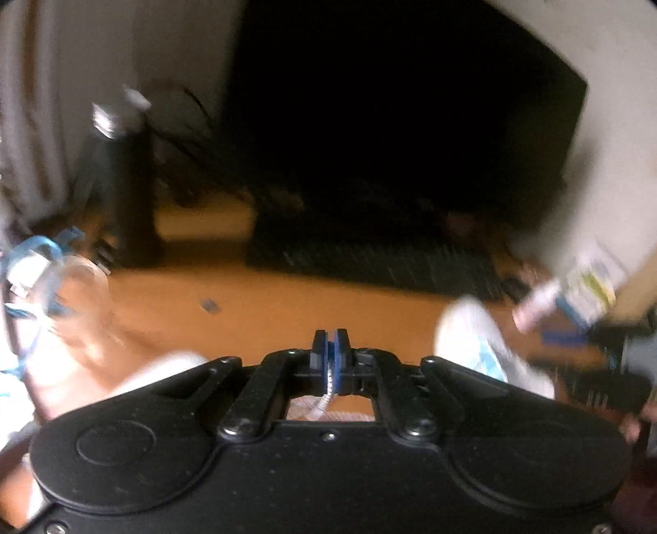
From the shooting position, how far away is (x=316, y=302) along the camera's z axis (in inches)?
15.63

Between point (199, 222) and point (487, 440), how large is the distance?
1.519 feet

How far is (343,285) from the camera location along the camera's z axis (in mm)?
429

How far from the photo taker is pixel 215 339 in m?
0.32

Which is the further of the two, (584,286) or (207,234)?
(584,286)

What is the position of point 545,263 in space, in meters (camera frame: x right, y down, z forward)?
(0.561, -0.008, 0.657)

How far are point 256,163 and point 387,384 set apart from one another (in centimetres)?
30.6

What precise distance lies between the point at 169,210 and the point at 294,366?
1.410 ft

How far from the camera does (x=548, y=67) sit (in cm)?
29.3

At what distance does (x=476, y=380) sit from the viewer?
0.07 m

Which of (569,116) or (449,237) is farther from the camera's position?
(449,237)

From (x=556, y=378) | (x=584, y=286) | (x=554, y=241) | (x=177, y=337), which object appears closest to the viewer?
(x=177, y=337)

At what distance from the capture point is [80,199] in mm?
371

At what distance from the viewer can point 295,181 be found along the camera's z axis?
1.145ft

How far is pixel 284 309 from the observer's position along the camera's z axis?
37.6cm

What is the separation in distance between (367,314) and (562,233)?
1.891ft

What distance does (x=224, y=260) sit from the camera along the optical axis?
15.81 inches

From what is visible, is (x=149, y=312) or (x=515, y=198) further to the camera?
(x=515, y=198)

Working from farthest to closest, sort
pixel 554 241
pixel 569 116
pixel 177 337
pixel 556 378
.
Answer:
pixel 554 241
pixel 556 378
pixel 569 116
pixel 177 337

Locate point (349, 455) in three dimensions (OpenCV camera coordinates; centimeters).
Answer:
(0.4, 3.8, 5.3)

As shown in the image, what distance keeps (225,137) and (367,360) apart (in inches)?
11.53

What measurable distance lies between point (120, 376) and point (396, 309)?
1.192 feet

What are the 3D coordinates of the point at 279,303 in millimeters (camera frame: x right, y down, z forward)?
(-63, 46, 380)
